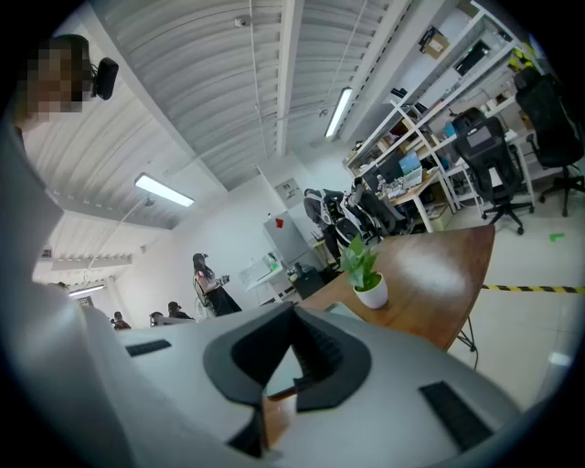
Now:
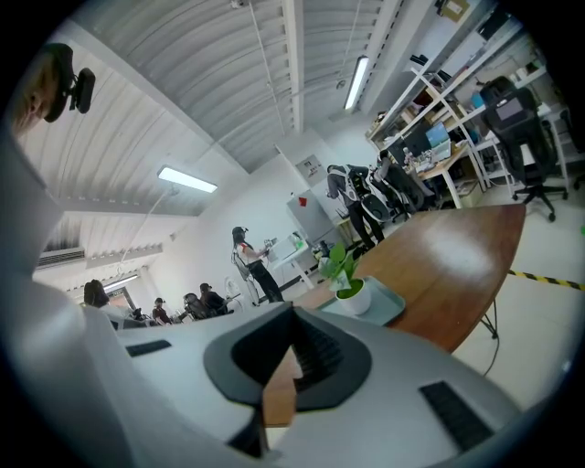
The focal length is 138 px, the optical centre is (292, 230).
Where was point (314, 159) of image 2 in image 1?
[293, 182]
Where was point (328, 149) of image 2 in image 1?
[307, 174]
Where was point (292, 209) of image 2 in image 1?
[268, 230]
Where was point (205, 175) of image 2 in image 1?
[183, 188]
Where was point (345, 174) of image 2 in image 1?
[321, 198]
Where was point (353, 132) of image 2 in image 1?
[331, 159]
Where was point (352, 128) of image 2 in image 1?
[331, 155]
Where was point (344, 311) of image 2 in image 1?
hidden
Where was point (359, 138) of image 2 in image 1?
[337, 165]
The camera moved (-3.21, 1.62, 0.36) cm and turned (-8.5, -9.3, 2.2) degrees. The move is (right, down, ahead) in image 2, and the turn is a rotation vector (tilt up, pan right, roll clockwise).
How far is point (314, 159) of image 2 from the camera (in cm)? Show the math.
In image 1: (293, 182)
Lens distortion: small
With the camera's turn undone = (293, 182) rotated by (8.5, 9.3, -2.2) degrees = (314, 156)
Parallax in y = 156 - 159 = -3 px, too small to triangulate
Depth: about 269.5 cm
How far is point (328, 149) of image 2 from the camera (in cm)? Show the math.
In image 1: (307, 174)
Lens distortion: too large to triangulate
Depth: about 267.5 cm
